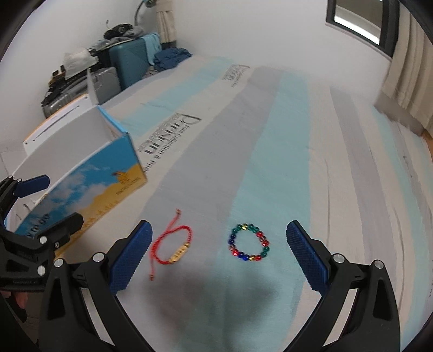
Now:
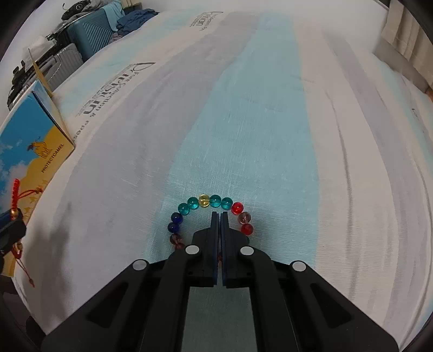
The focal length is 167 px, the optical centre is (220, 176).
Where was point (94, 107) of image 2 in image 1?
[155, 149]
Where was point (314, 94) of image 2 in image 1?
[315, 162]
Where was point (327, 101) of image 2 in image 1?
[324, 167]
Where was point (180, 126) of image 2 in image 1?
[232, 184]
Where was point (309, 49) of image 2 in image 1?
[318, 113]
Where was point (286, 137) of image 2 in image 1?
[293, 196]
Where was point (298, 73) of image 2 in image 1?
[306, 143]
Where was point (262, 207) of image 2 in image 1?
[278, 234]
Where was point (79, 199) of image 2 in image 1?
[159, 221]
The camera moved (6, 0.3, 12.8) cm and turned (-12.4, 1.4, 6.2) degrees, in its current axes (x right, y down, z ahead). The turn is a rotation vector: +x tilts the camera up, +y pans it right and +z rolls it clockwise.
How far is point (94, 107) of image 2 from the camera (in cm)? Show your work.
In image 1: (155, 149)
Lens distortion: too large to triangulate
Depth ≈ 22.5 cm
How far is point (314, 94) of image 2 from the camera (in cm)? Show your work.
In image 1: (315, 162)
Lens distortion: too large to triangulate
Depth ≈ 23.4 cm
